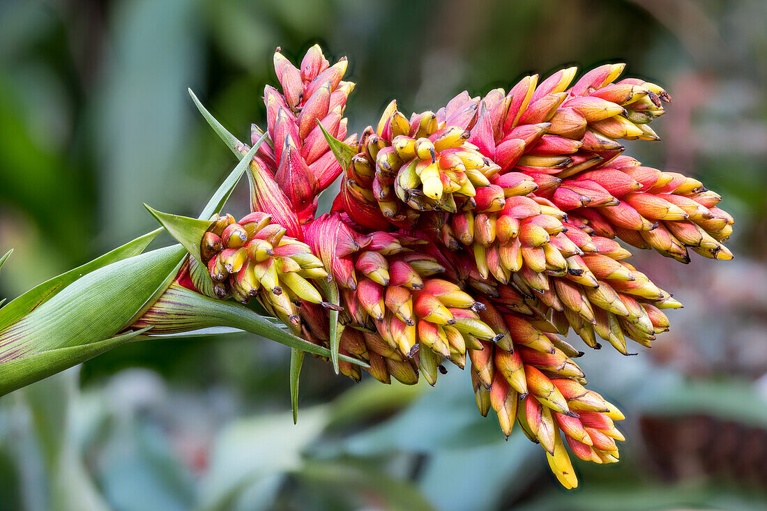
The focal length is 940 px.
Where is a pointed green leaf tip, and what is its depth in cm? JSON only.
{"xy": [332, 319], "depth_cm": 31.3}
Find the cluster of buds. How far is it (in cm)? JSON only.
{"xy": [471, 238], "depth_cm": 31.2}
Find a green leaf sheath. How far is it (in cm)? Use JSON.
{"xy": [217, 314], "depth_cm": 32.6}
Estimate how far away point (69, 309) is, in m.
0.323
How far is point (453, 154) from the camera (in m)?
0.305
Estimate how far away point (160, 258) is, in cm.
32.2
